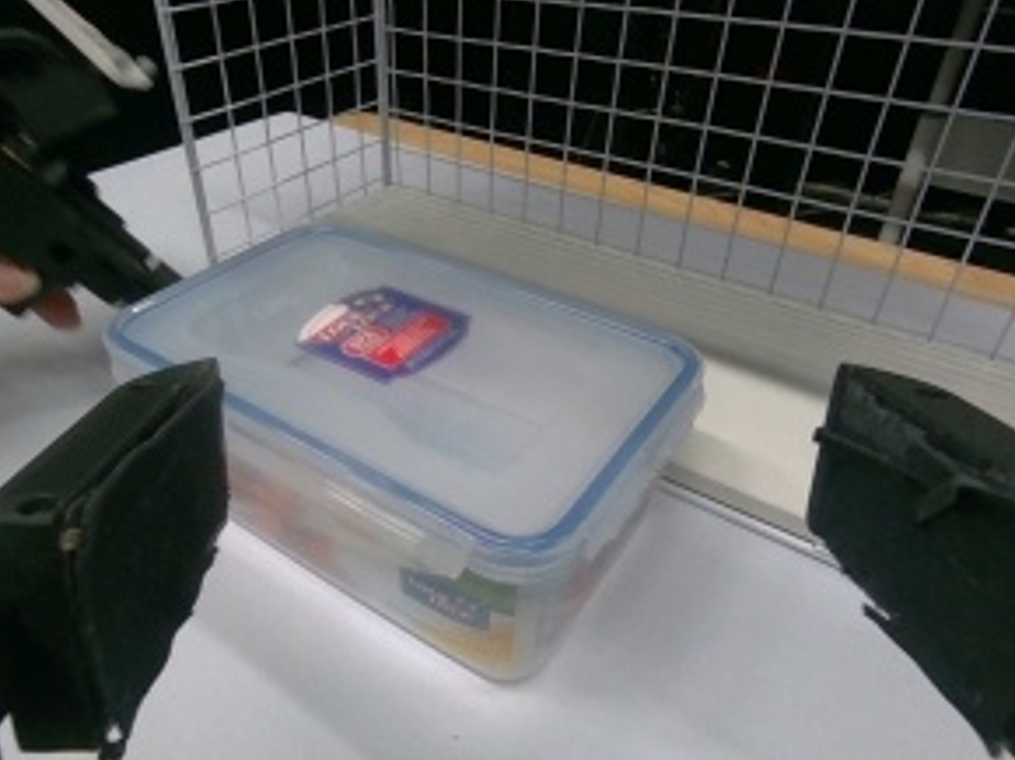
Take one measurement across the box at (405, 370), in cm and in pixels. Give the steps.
Real size: about 12.9 cm
Edge pixels: (292, 559), (467, 268)
Size in the image = sqrt((467 - 292)^2 + (559 - 268)^2) = 340 px
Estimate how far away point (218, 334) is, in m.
0.270
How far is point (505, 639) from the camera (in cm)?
21.2
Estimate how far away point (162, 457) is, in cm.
7.6
